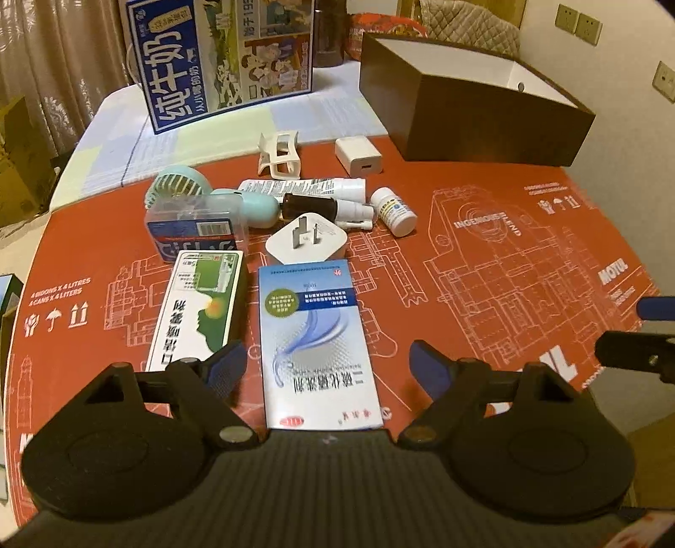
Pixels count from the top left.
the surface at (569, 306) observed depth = 25.0 cm.
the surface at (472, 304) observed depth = 25.1 cm.
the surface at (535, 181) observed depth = 37.7 cm.
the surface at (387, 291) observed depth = 25.8 cm.
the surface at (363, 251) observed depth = 28.3 cm.
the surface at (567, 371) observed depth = 20.9 cm.
